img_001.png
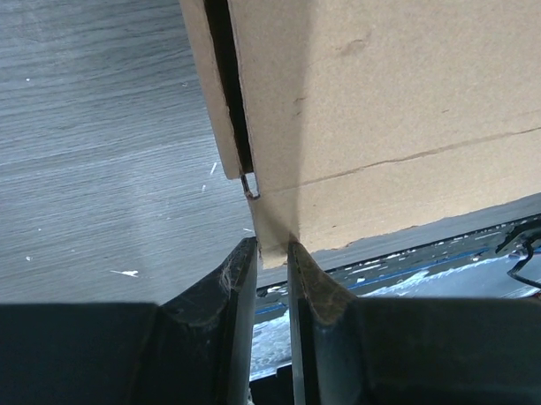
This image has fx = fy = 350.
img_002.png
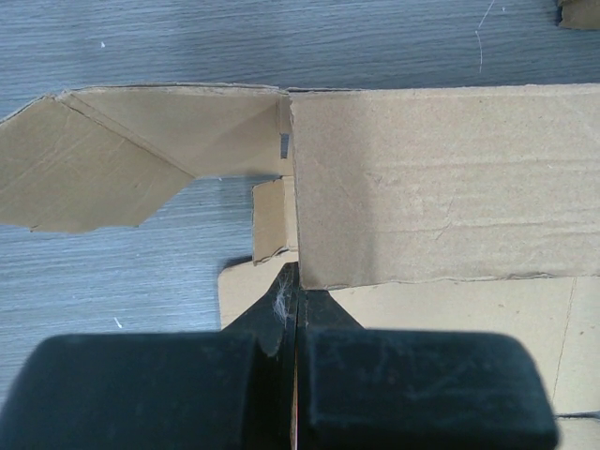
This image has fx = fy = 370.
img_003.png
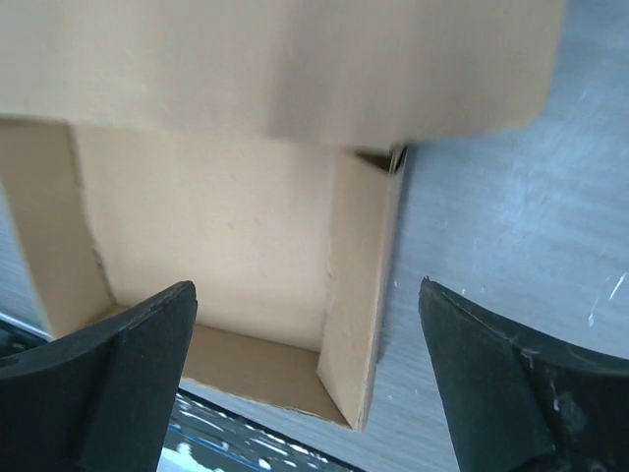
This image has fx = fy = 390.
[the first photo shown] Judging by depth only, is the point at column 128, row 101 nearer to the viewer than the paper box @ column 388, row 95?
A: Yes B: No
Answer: B
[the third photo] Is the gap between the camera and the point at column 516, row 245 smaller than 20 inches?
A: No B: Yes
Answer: B
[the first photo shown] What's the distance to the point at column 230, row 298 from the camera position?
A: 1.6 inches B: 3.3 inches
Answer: B
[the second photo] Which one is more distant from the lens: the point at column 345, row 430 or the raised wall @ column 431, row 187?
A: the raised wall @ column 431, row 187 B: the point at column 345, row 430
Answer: A
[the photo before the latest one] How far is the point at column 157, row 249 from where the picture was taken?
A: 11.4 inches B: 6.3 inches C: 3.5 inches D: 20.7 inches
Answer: A
